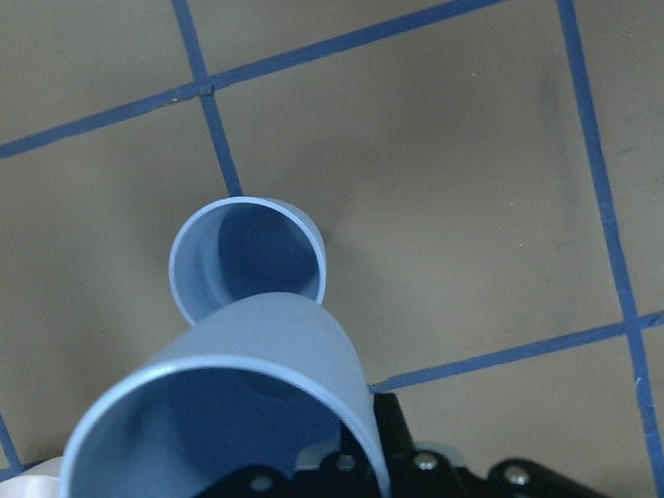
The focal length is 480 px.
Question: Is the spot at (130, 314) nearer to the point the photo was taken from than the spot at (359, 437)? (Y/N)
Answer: N

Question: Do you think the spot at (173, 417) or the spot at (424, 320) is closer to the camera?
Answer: the spot at (173, 417)

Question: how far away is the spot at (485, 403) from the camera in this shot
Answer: ~34.8 cm

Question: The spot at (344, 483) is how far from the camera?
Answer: ~10.5 cm

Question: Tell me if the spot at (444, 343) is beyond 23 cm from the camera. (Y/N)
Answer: Y

